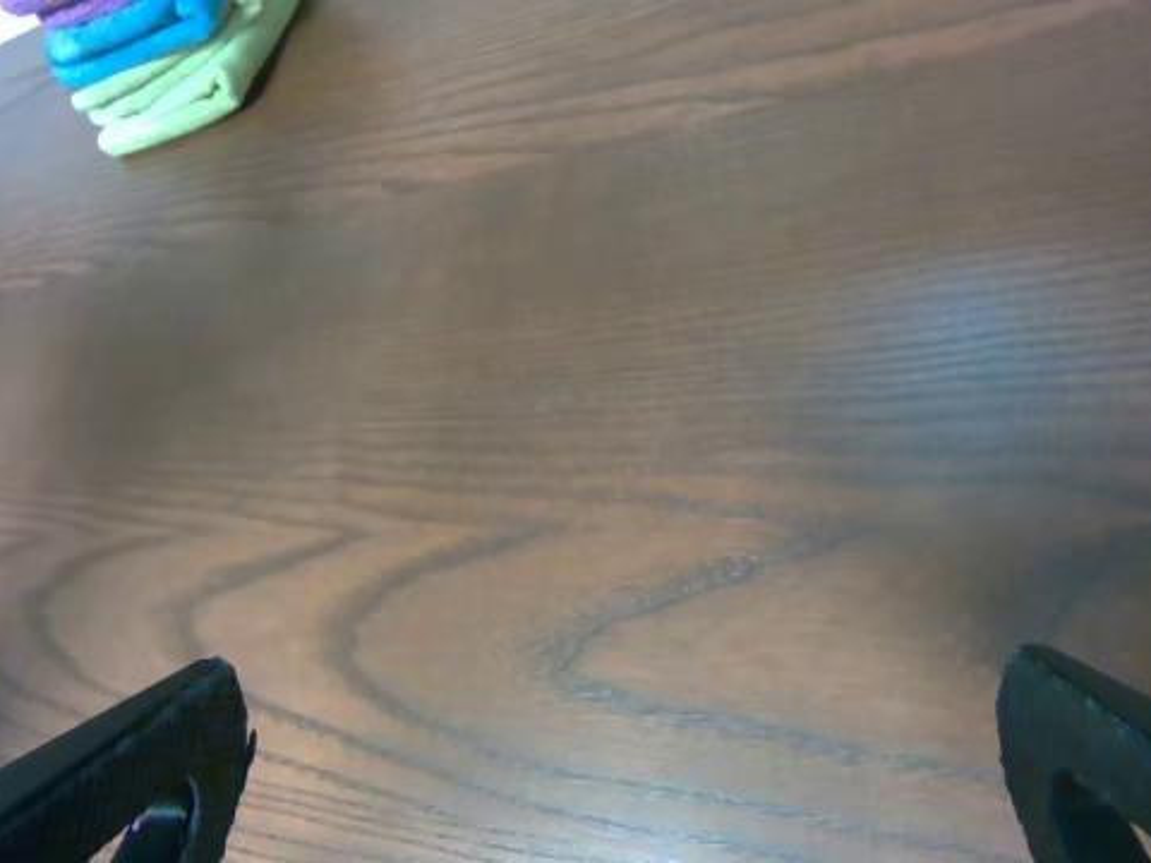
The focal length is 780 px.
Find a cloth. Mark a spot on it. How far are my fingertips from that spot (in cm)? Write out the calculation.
Where the fingertips would meet: pixel (602, 713), depth ≈ 9.5 cm
Cloth: pixel (176, 94), depth ≈ 50.7 cm
Forward = object depth - fingertip depth = 50.7 - 9.5 = 41.2 cm
Right of the fingertips ≈ -28.1 cm
Down from the fingertips ≈ -25.4 cm
Straight-line distance = √(forward² + right² + down²) = √(41.2² + (-28.1)² + (-25.4)²) = 56.0 cm
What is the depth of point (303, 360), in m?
0.38
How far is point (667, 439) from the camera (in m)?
0.27
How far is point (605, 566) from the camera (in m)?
0.26
